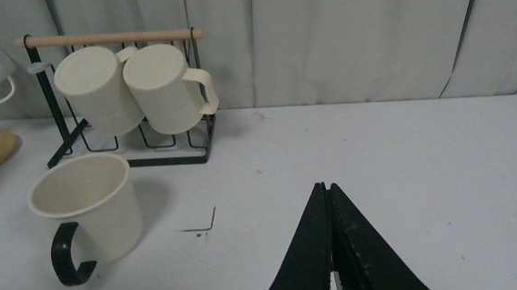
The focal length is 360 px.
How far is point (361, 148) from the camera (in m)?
0.544
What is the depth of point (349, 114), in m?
0.629
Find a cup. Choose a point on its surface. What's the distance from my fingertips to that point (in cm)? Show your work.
Where the fingertips would meet: pixel (310, 190), depth ≈ 10.0 cm
Cup: pixel (74, 215), depth ≈ 32.5 cm
Forward = object depth - fingertip depth = 32.5 - 10.0 = 22.5 cm
Right of the fingertips ≈ -19.5 cm
Down from the fingertips ≈ 7.4 cm
Straight-line distance = sqrt(forward^2 + right^2 + down^2) = sqrt(22.5^2 + (-19.5)^2 + 7.4^2) = 30.7 cm
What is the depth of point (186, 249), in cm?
39.6
